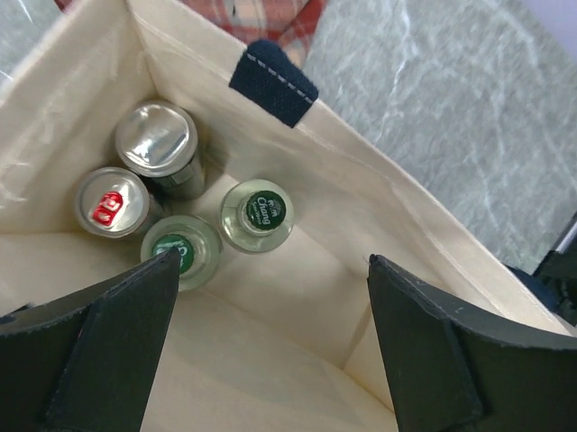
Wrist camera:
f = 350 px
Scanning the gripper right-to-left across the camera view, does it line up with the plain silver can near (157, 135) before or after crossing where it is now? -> after
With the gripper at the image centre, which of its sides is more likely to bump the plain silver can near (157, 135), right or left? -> left
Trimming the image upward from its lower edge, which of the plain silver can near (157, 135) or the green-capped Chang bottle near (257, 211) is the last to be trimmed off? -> the plain silver can
